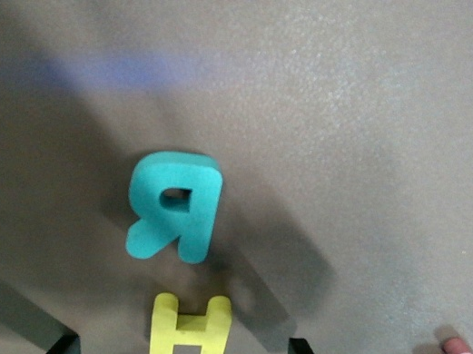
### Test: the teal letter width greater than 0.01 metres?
Yes

